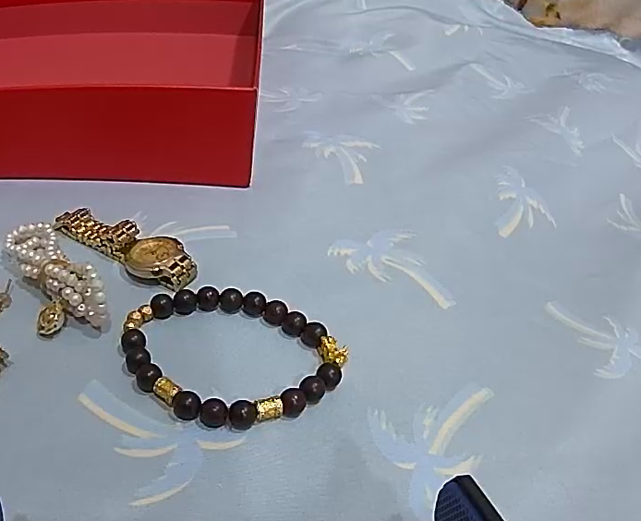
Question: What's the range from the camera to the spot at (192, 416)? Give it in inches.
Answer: 6.2 in.

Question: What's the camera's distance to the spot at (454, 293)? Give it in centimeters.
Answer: 22.2 cm.

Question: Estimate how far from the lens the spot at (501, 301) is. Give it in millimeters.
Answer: 223 mm.

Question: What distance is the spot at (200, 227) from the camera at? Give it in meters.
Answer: 0.233 m.

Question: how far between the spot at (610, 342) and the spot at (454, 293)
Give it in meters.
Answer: 0.070 m.

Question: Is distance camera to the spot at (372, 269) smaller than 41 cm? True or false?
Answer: True.

